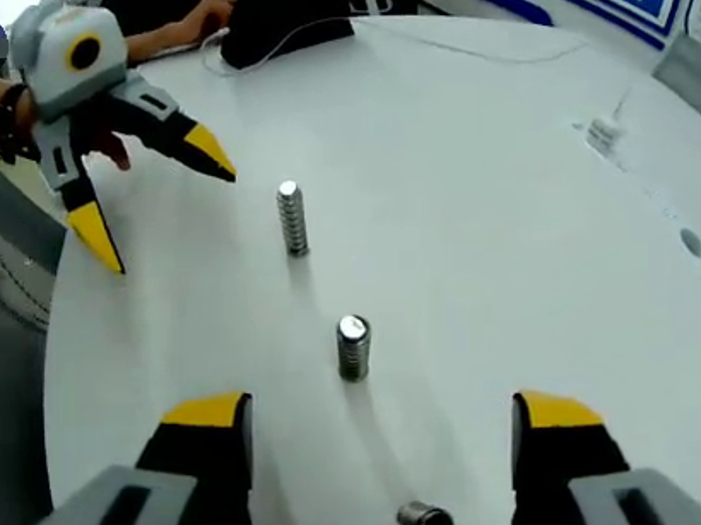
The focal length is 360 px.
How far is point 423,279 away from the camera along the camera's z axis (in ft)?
0.785

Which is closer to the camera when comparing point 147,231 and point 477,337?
point 477,337

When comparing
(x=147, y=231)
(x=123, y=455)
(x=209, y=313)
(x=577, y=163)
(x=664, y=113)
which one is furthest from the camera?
(x=664, y=113)

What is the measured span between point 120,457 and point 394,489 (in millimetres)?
158

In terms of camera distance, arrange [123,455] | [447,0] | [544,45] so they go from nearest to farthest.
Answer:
1. [123,455]
2. [544,45]
3. [447,0]

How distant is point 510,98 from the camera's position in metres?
0.408

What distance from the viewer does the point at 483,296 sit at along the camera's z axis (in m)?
0.231

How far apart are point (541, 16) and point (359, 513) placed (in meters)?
2.930

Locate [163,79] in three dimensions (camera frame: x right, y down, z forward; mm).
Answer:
(-297, -270, 450)

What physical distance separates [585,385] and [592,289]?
0.081m

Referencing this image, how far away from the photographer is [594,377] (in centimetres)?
18.9

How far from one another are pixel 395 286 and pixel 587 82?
564mm

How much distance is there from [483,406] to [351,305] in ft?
0.335

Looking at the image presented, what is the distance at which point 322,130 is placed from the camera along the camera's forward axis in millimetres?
346

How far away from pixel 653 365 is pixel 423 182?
0.245 meters

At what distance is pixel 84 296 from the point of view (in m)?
0.224

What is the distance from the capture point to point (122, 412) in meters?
0.177

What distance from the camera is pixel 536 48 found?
0.568 metres

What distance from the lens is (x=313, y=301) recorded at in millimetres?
229

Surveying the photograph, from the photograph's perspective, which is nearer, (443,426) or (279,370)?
(443,426)

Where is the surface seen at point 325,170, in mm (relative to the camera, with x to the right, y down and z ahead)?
(-22, -80, 308)

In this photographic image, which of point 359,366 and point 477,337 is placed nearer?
point 359,366

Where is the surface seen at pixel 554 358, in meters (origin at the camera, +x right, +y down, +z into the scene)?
(0.129, 0.065, 0.200)
